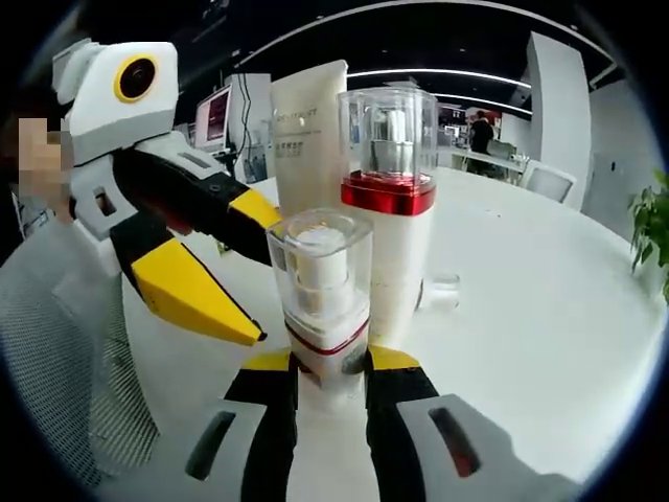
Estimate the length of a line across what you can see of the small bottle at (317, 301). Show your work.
True span ≈ 3.1 cm
Edge pixels: (282, 309), (368, 291)
Span in the image = √((368 - 282)² + (309 - 291)²) = 88 px
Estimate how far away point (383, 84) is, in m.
4.32
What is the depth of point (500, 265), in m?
0.24
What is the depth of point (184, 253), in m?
0.07
